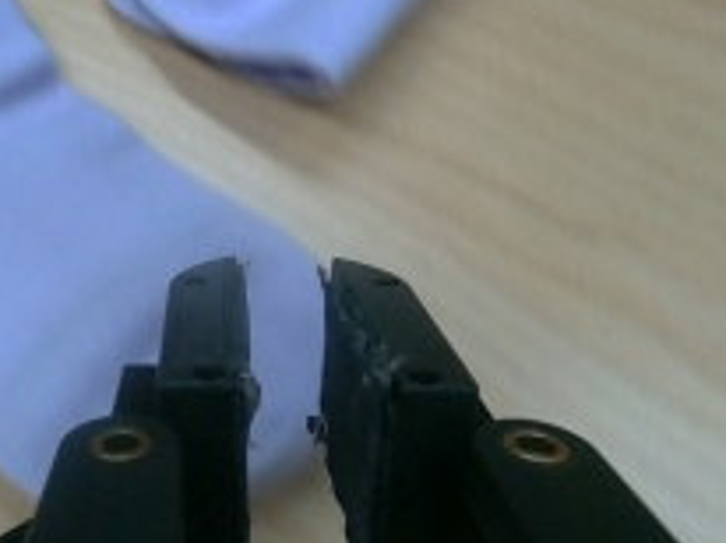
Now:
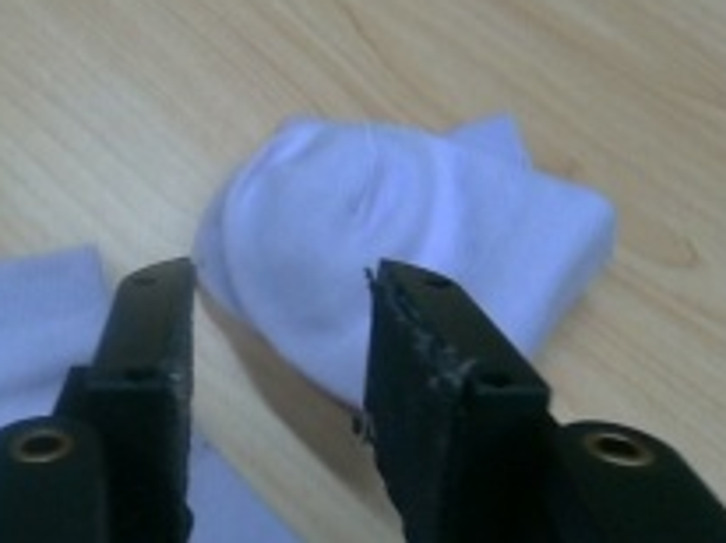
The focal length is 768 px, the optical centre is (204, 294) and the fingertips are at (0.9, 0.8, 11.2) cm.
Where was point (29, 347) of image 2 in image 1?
out of view
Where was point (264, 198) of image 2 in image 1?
out of view
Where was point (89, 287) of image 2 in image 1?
[10, 20]
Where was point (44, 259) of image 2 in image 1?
out of view
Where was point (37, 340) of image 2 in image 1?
out of view
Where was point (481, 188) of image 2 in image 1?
out of view
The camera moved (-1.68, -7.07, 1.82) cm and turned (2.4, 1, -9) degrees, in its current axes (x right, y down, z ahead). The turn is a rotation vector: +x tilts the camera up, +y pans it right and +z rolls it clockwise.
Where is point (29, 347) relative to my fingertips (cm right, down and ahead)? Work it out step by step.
In image 1: out of view, so can't triangulate
Depth: about 18.4 cm
Right of the camera = (x - centre x) * depth / focal length = (29 - 204) * 18.4 / 768 = -4.2 cm
Down from the camera = (y - centre y) * depth / focal length = (347 - 294) * 18.4 / 768 = 1.3 cm
Offset = (right, down, depth) - fingertips = (-4.2, 1.3, 18.4) - (0.9, 0.8, 11.2) = (-5.1, 0.5, 7.2) cm
Between the fingers? no
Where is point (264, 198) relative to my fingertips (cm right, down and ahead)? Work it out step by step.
In image 1: out of view, so can't triangulate
Depth: about 19.4 cm
Right of the camera = (x - centre x) * depth / focal length = (264 - 204) * 19.4 / 768 = 1.5 cm
Down from the camera = (y - centre y) * depth / focal length = (198 - 294) * 19.4 / 768 = -2.4 cm
Offset = (right, down, depth) - fingertips = (1.5, -2.4, 19.4) - (0.9, 0.8, 11.2) = (0.6, -3.2, 8.2) cm
Between the fingers? no
